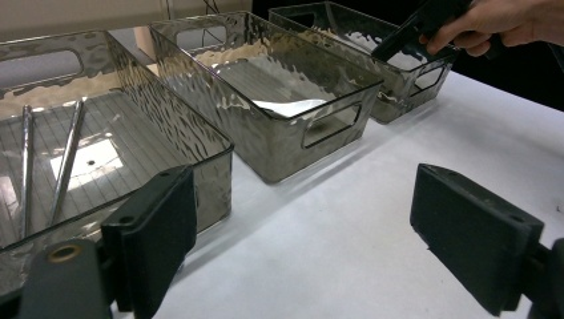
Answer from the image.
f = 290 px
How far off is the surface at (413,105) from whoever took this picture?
406 millimetres.
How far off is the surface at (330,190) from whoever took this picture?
285 millimetres.
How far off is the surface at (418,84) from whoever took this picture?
381 millimetres.
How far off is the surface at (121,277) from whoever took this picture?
64 millimetres.
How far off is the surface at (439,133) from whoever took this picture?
383 millimetres.
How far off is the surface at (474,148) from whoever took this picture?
365 millimetres.
